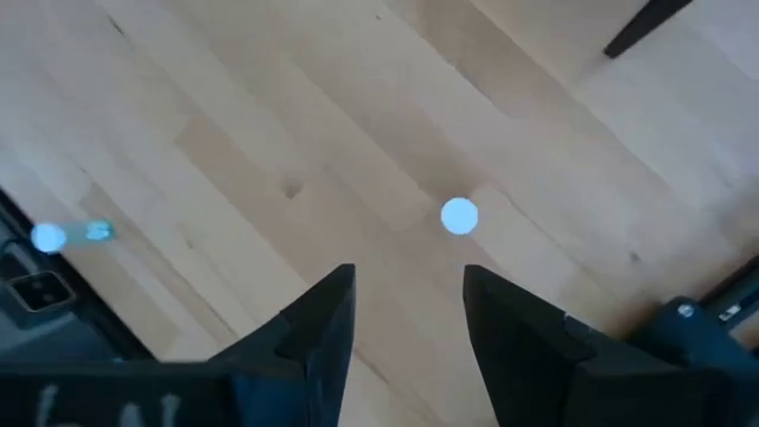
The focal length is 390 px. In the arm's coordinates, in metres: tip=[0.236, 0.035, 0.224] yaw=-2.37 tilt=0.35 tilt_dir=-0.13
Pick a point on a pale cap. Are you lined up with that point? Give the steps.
Pale cap: pixel (459, 216)
Spot straight below the gripper: (445, 218)
Offset right in the picture ≈ 0.009 m
Offset up in the picture ≈ 0.001 m
Picture right, in the arm's axes = (cos(yaw), sin(yaw)) = (cos(-2.37), sin(-2.37)) = (-0.717, -0.697)
Picture up, in the arm's axes = (-sin(yaw), cos(yaw)) = (0.697, -0.717)
Move = offset right × picture right + offset up × picture up = 0.009 × (-0.717, -0.697) + 0.001 × (0.697, -0.717) = (-0.006, -0.007) m
New position = tip + move = (0.236, 0.035) + (-0.006, -0.007) = (0.230, 0.028) m
Length of the move = √((-0.006)² + (-0.007)²) = 0.009 m
Lined up (within 0.02 m)? 0.009 < 0.02, so yes
